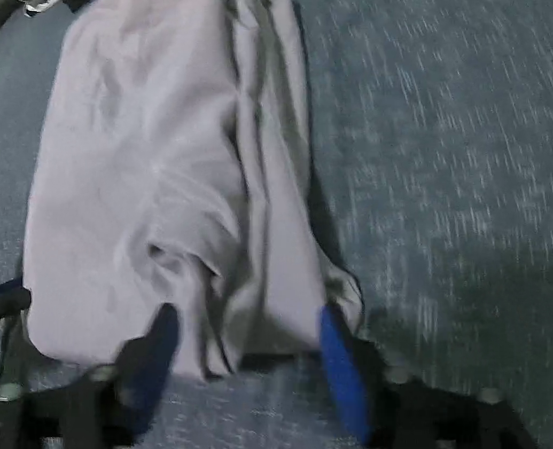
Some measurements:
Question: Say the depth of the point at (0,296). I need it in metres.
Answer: Around 0.209m.

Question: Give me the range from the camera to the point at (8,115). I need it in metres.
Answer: The point at (8,115) sits about 0.413m away.

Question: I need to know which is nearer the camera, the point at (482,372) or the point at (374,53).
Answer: It's the point at (482,372).

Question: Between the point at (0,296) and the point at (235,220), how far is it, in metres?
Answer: It's about 0.233m.

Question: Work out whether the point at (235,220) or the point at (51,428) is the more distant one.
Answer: The point at (235,220), I'd say.

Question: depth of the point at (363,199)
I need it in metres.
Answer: It's 0.196m away.

